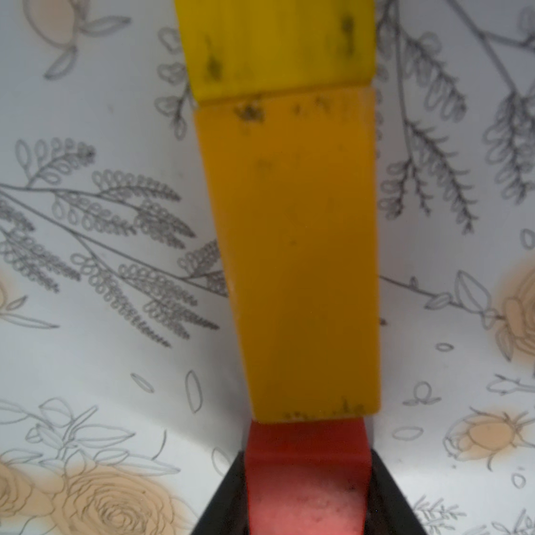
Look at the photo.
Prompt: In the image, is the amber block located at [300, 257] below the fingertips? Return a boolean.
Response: False.

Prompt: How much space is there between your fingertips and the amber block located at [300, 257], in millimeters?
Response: I'd put it at 66 mm.

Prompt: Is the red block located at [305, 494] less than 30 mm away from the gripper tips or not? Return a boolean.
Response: true

